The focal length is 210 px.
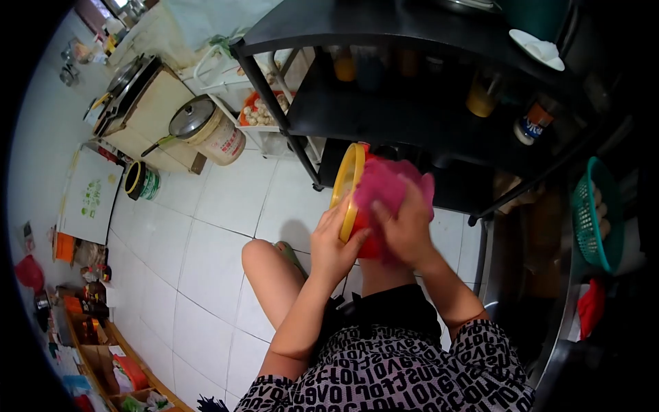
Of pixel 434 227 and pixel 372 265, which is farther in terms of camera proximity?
pixel 434 227

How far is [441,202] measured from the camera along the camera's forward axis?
894 mm

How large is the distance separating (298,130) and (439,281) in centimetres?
52.8

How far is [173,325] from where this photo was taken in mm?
914

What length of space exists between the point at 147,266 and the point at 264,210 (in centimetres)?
113.8

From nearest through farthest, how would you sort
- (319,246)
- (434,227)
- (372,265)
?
(319,246) → (372,265) → (434,227)

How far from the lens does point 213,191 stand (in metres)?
1.161

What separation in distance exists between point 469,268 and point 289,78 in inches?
47.80

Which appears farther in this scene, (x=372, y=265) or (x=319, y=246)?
(x=372, y=265)

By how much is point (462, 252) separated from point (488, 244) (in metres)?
0.144

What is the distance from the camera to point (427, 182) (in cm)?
34.6

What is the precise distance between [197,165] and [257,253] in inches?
39.98

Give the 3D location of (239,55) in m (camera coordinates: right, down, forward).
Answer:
(-0.173, -0.282, 0.302)

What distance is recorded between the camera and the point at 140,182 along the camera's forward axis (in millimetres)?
1047

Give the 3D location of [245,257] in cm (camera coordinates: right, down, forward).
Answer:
(-22.5, 14.1, 51.6)

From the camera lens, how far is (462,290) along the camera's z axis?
0.284 m

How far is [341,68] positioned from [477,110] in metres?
0.424

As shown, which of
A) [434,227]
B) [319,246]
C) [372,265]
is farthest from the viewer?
[434,227]

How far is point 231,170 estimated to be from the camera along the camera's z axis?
3.900 ft

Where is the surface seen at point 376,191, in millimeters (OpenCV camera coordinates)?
(59, -16, 272)

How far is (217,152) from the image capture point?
1.053 meters

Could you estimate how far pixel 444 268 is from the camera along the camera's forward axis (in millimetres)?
277
